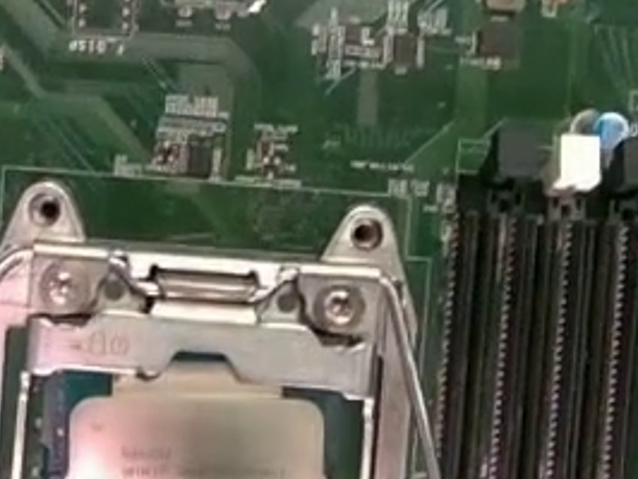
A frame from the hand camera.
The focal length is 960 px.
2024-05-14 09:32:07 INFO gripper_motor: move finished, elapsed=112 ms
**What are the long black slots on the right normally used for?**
Holding memory modules

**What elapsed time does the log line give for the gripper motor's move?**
The log line gives an elapsed time of 112 ms.

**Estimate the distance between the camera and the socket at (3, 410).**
Estimated at 15.9 centimeters.

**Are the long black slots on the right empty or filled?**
The long black slots look empty.

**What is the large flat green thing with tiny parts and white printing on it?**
It is a computer circuit board.

